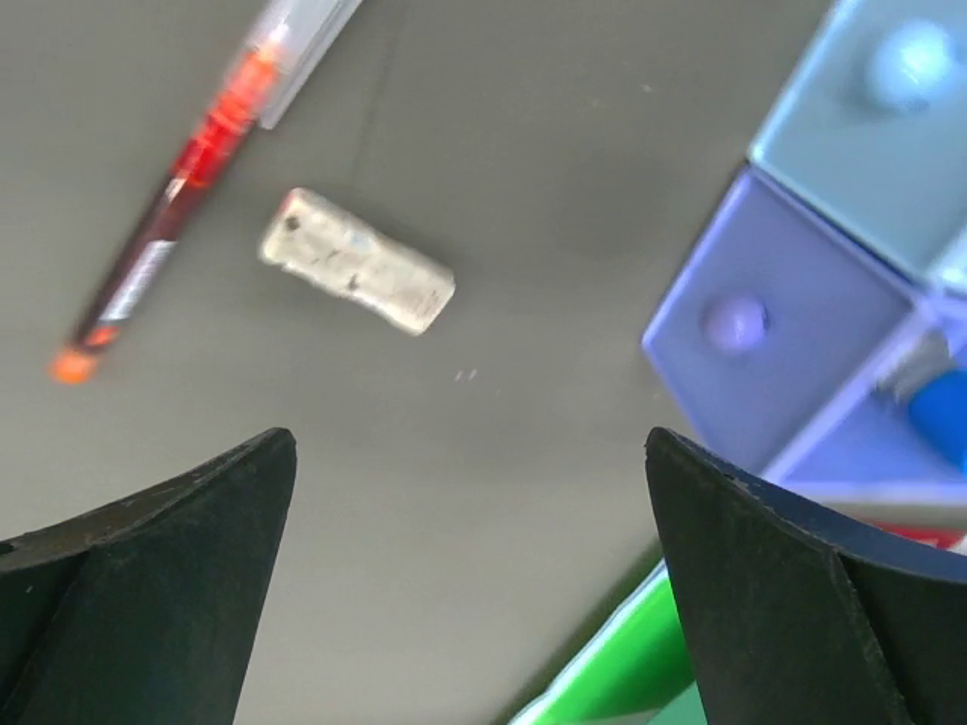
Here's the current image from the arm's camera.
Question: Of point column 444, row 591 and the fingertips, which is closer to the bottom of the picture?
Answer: point column 444, row 591

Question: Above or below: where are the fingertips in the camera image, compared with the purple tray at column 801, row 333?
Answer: below

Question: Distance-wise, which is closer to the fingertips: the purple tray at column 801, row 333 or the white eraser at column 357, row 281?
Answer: white eraser

